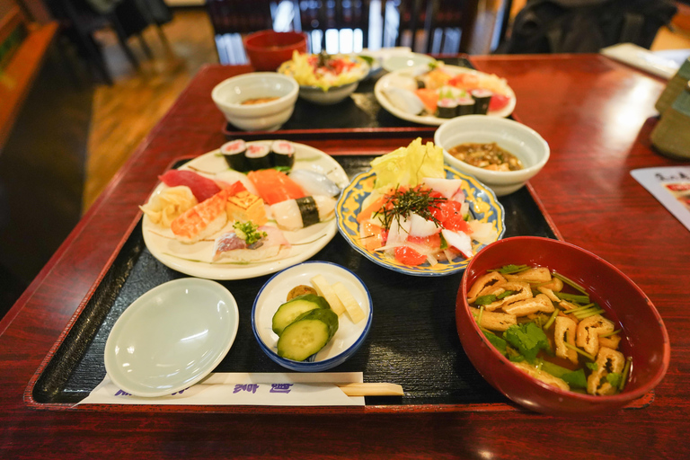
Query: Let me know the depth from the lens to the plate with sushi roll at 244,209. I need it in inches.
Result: 14.3 inches.
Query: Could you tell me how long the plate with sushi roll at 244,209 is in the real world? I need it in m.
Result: 0.200 metres.
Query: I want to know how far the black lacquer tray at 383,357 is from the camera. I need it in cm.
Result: 27.6 centimetres.
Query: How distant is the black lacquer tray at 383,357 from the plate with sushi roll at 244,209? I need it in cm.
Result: 18.5 centimetres.
